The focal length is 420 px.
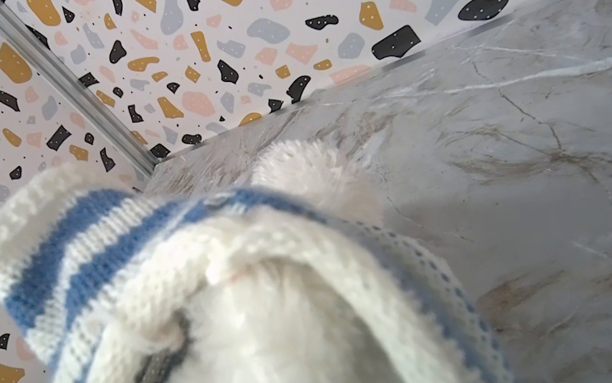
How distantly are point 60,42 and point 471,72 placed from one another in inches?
25.43

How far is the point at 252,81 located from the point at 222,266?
2.169 ft

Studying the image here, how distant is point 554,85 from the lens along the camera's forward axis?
17.86 inches

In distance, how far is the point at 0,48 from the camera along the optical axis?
676 mm

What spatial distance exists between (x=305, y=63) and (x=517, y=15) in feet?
0.845

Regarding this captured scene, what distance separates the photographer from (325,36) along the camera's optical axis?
640 mm

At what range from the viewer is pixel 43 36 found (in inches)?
27.83

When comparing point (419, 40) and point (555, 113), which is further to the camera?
point (419, 40)

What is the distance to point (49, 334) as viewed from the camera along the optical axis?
0.082m

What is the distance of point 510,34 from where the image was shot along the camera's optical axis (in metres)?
0.529

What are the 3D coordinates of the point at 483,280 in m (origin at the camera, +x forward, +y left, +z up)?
(0.363, -0.131, -0.067)

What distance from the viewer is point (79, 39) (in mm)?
702

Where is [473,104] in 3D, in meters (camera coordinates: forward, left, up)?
(0.490, -0.159, 0.078)

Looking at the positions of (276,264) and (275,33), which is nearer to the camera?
(276,264)

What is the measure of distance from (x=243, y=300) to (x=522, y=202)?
0.360 metres

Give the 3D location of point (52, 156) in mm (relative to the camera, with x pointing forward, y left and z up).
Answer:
(717, 470, 64)

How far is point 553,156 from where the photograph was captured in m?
0.406

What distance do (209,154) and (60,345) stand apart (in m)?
0.680

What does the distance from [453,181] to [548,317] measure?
5.76 inches

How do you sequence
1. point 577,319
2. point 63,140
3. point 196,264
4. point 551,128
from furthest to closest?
point 63,140, point 551,128, point 577,319, point 196,264

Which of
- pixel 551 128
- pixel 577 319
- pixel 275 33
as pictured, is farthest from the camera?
pixel 275 33

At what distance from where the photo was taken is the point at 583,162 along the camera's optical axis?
390 millimetres

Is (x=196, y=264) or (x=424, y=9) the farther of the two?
(x=424, y=9)
